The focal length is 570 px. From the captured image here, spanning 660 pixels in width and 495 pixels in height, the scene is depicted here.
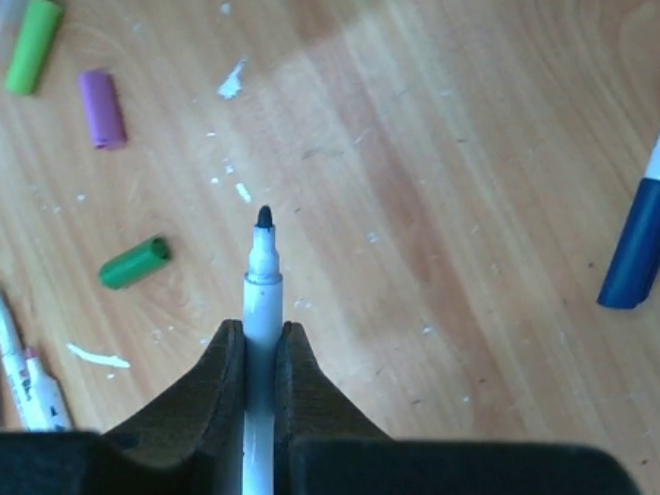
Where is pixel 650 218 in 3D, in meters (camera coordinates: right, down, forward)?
(0.098, -0.009, 0.182)

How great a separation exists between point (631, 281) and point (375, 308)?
0.280 feet

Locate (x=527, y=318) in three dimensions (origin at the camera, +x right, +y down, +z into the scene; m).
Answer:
(0.069, 0.025, 0.204)

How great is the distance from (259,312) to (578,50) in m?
0.139

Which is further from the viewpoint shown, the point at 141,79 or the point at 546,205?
the point at 141,79

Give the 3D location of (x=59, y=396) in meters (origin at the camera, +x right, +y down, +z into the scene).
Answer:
(-0.130, 0.071, 0.261)

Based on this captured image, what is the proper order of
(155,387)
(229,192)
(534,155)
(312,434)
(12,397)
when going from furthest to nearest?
1. (12,397)
2. (155,387)
3. (229,192)
4. (534,155)
5. (312,434)

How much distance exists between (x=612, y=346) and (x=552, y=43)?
0.338 feet

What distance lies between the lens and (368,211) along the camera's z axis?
214 millimetres

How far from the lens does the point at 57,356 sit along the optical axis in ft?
0.857

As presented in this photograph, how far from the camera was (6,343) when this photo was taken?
0.259 meters

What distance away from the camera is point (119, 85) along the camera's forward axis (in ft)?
0.769

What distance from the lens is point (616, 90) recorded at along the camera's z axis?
0.188m

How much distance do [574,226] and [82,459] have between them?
190 millimetres

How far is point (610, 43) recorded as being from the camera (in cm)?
18.7

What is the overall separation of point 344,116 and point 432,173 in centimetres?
3.8

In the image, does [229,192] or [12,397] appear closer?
[229,192]

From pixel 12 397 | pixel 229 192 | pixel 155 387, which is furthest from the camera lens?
pixel 12 397

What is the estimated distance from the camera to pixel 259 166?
22.3cm

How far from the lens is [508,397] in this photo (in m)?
0.209

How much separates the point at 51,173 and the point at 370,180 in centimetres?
14.5

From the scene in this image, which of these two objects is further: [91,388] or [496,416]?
[91,388]

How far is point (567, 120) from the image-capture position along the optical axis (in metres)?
0.193
